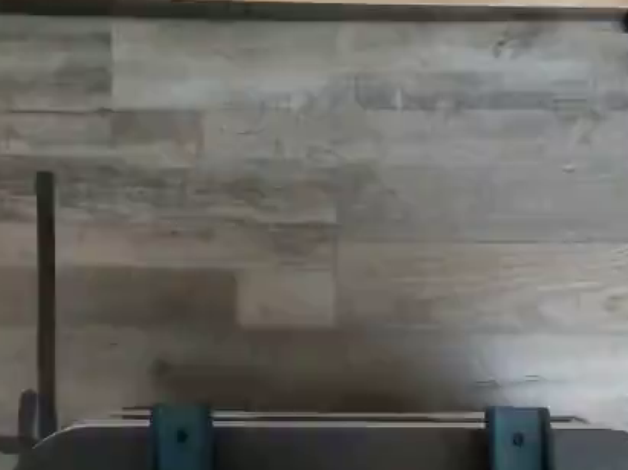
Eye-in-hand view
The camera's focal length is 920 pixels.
- 3D distance between the spot at pixel [572, 133] and the spot at pixel [338, 408]: 0.385 m.
- the spot at pixel [236, 226] distance from viewpoint: 0.992 m.
- depth at the spot at pixel [100, 405]: 0.977 m.
